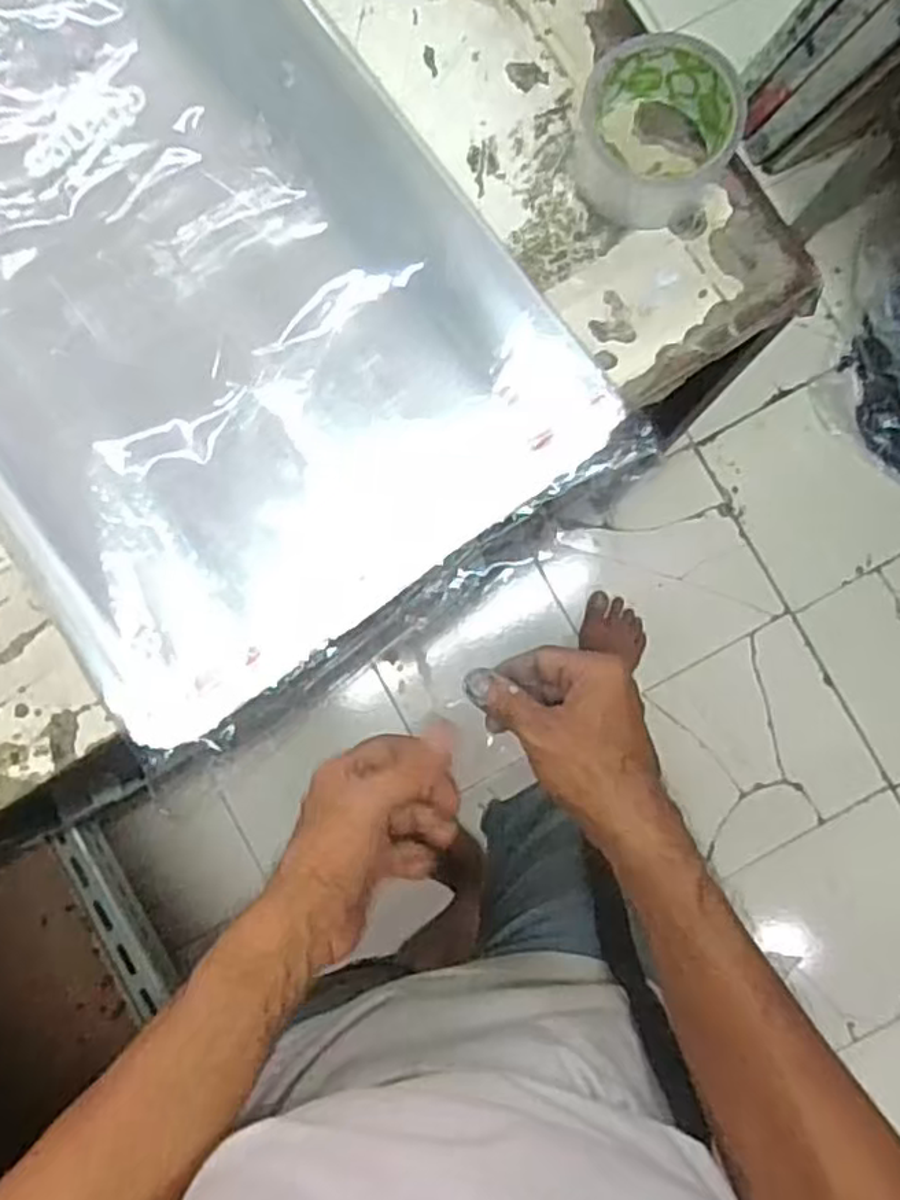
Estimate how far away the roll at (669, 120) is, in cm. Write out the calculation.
Opposite edges: (655, 33), (655, 231)
Real size ~ 11.5 cm
Apparent size = 231 - 33 = 198 px
Focal length ~ 830 px
Distance from the camera = focal length * real size / apparent size = 830 * 11.5 / 198 = 48.2 cm
